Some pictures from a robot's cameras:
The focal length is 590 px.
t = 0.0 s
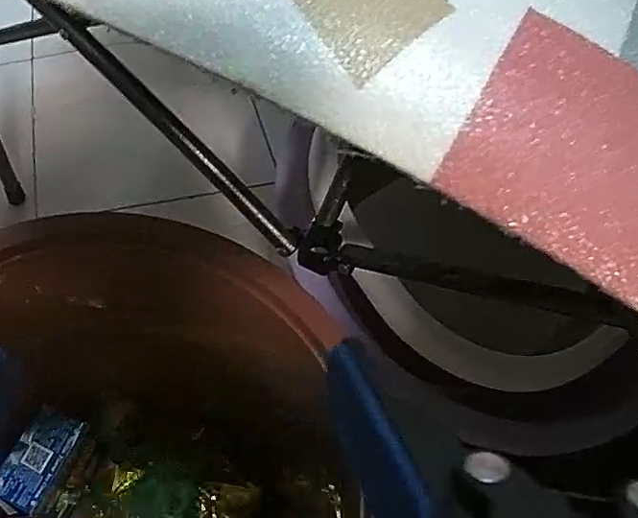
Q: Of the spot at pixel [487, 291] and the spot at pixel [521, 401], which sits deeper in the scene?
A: spot at pixel [521, 401]
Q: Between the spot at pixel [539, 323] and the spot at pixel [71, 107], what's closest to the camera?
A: spot at pixel [539, 323]
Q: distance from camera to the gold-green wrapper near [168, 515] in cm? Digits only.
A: 38.9
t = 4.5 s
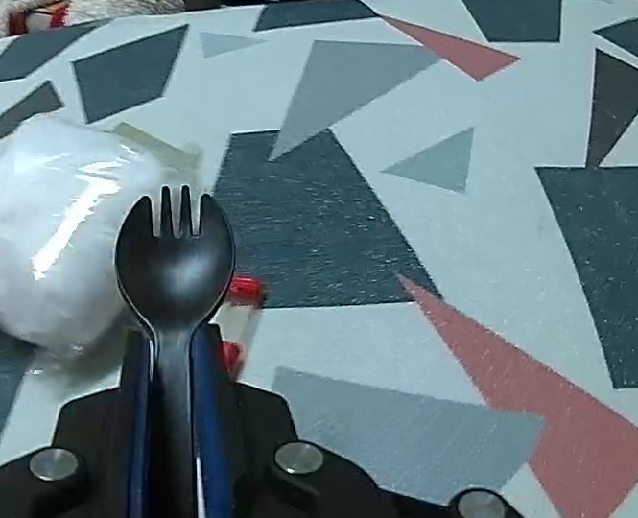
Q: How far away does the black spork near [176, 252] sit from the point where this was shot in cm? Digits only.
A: 13.7
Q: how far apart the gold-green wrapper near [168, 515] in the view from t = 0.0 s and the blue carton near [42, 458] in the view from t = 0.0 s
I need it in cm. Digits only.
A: 10.0
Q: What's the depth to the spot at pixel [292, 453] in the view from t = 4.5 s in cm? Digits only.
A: 8.6
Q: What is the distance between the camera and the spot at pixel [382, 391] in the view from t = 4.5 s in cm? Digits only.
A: 22.6
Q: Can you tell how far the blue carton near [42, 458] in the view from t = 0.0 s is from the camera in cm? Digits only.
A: 37.1
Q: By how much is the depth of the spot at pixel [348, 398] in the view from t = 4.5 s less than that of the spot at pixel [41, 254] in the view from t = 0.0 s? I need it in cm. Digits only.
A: 4.1
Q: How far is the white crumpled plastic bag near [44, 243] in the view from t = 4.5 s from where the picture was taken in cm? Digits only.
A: 21.5
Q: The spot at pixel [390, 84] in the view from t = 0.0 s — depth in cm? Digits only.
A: 13.4
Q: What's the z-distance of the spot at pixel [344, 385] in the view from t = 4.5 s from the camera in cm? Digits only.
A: 23.0
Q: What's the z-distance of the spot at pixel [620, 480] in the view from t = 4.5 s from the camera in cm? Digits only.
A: 18.8
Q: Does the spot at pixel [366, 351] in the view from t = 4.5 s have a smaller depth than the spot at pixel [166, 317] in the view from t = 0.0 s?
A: yes
